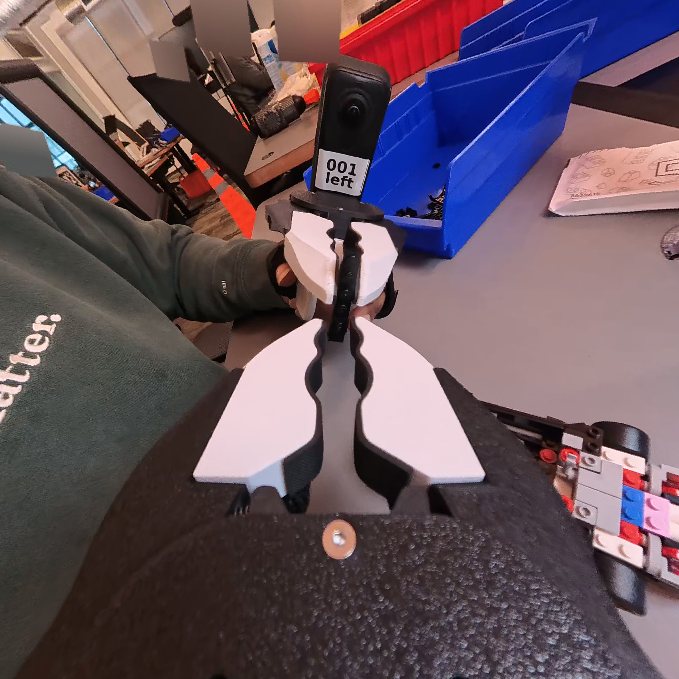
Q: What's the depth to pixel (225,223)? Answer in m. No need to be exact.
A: 3.15
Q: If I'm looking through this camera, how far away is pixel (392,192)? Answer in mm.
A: 462
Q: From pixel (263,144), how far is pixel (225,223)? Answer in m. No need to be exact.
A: 2.65
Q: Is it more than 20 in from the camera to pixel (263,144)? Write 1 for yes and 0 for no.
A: 1
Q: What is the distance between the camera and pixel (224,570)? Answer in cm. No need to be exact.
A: 5
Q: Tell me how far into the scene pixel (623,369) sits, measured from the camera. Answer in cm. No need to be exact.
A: 19
